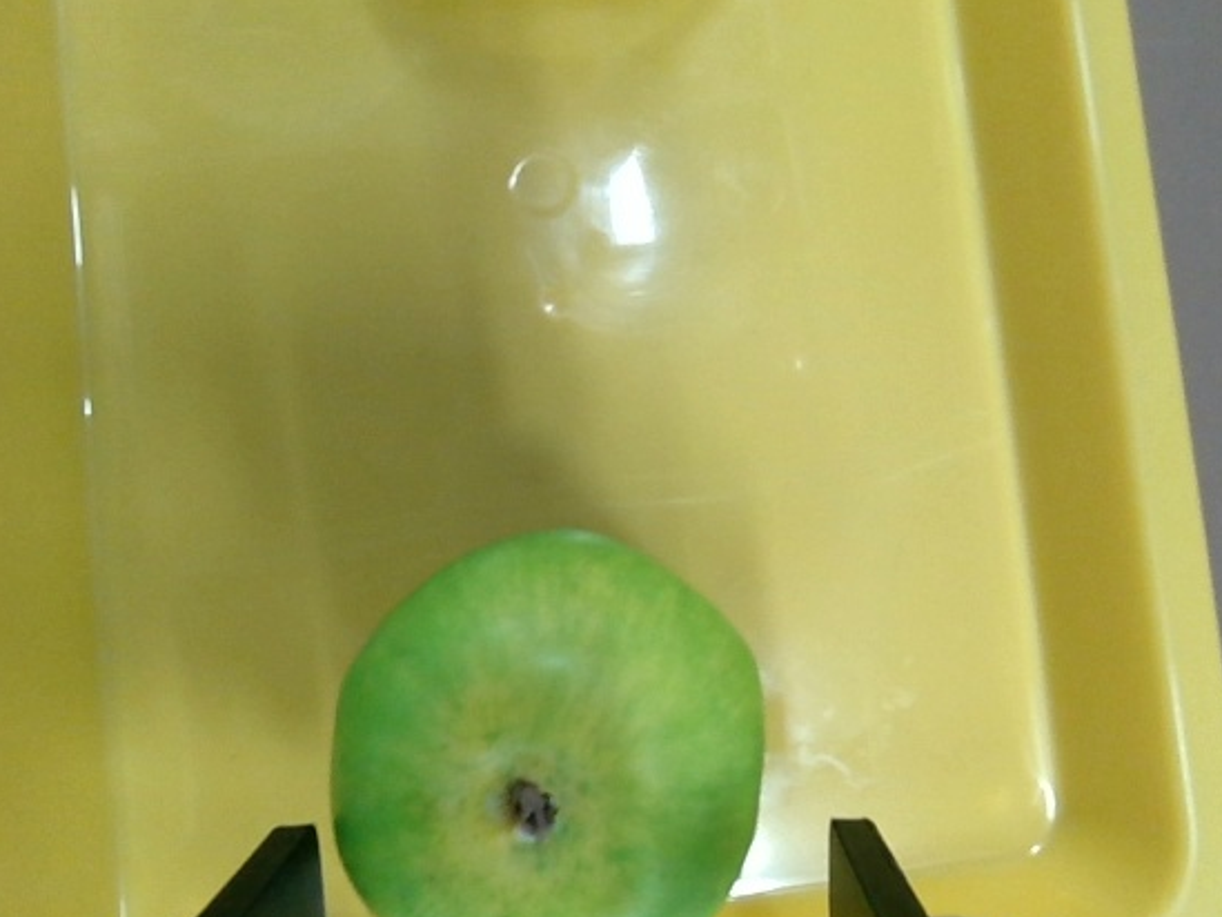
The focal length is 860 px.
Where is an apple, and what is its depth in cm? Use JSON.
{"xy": [546, 753], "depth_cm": 12.2}
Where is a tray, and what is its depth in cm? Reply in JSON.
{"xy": [319, 288], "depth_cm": 19.4}
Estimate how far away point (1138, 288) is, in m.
0.183
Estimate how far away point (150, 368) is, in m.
0.190
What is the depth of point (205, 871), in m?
0.183
